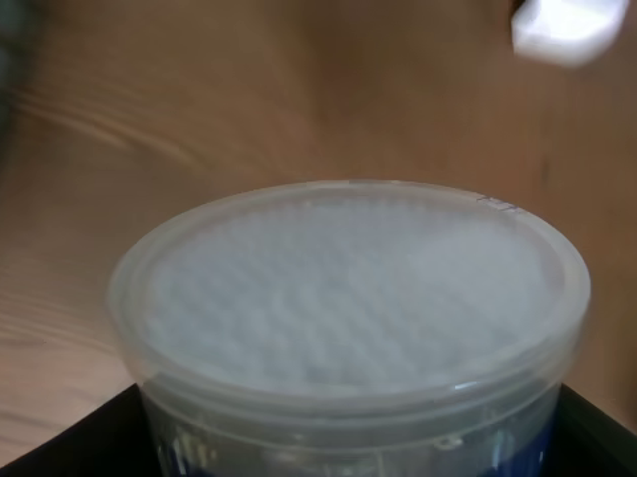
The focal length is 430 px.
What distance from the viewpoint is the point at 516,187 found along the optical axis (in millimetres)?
430

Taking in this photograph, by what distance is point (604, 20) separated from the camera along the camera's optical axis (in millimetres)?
377

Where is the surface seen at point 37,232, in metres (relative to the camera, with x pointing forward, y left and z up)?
(0.384, 0.238, 0.005)

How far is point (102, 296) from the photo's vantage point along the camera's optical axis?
0.390 meters

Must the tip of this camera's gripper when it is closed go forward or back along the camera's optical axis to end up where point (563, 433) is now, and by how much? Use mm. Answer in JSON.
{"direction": "back", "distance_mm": 25}

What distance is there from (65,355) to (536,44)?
1.773ft

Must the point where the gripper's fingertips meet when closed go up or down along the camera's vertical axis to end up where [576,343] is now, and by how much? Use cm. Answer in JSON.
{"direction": "down", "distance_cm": 7.9}

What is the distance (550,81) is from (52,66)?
47.1 cm

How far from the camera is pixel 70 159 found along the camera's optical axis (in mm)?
385

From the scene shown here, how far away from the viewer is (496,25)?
0.424 meters

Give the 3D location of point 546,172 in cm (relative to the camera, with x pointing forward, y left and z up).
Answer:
(43.4, -23.9, 6.9)

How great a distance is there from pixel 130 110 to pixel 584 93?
452 millimetres

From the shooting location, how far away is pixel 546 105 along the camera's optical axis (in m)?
0.432

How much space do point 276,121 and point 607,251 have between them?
0.375 m

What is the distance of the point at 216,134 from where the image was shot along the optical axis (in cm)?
39.8

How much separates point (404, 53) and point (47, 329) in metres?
0.409

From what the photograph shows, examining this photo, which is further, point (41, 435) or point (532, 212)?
point (532, 212)

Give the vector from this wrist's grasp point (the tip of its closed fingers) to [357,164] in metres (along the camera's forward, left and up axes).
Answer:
(0.317, -0.032, 0.104)

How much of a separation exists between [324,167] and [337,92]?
0.073 meters

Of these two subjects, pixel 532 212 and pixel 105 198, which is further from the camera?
pixel 532 212

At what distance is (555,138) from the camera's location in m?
0.434

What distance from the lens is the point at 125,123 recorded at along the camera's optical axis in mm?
389

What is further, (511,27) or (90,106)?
(511,27)

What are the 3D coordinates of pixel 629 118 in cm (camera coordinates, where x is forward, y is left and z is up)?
(44.3, -34.1, 13.2)

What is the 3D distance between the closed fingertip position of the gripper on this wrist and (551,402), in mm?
41
